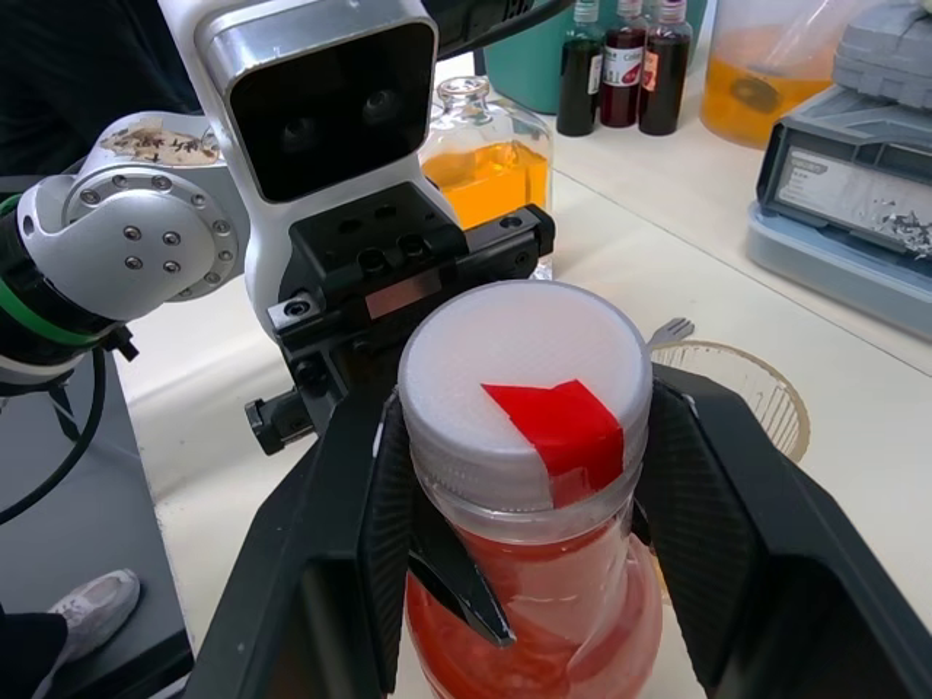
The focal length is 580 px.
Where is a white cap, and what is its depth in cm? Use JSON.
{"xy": [524, 388], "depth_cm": 7.8}
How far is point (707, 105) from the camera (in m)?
0.55
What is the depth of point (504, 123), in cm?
33.5
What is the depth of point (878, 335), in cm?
34.6
